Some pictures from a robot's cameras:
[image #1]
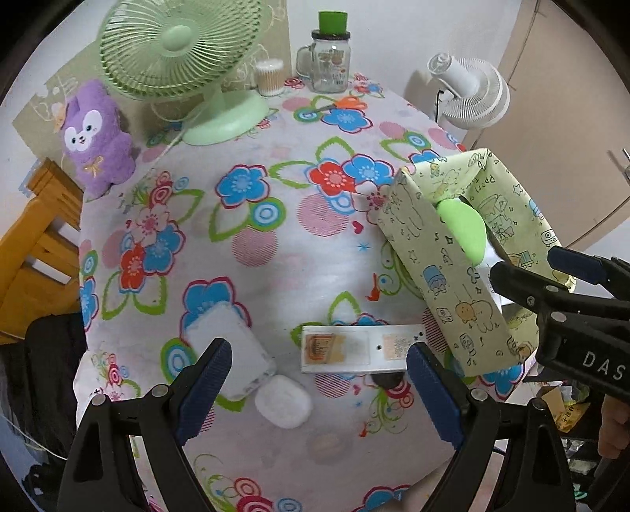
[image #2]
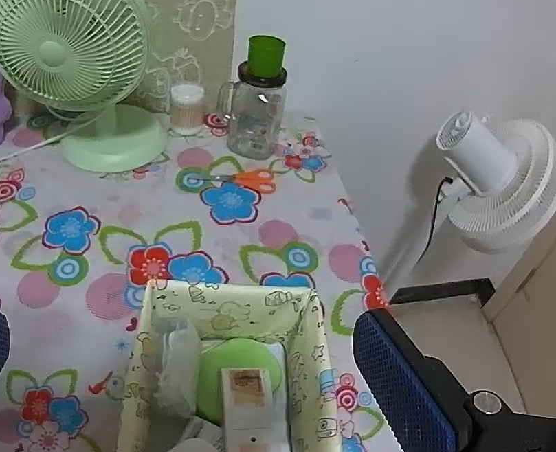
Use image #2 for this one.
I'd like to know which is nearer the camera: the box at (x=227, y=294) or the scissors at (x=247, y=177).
box
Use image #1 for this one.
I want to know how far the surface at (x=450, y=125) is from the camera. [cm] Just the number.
90.2
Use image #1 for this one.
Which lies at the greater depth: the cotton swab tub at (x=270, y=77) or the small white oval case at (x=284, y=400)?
cotton swab tub
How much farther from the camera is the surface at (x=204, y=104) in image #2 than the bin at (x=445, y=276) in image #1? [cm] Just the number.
47.7
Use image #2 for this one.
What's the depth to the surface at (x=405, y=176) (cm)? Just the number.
97.7
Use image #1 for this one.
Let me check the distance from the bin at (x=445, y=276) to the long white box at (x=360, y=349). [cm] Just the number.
10.0
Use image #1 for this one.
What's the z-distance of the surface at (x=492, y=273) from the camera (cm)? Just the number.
11.6
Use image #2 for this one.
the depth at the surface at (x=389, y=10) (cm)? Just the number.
67.4
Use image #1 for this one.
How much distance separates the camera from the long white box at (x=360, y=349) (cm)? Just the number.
21.1
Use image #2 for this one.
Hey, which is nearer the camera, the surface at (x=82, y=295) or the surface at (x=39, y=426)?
surface at (x=39, y=426)
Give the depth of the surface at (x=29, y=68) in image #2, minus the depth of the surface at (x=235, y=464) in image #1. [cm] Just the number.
23.1
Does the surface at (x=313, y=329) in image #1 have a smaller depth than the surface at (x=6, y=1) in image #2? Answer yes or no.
yes
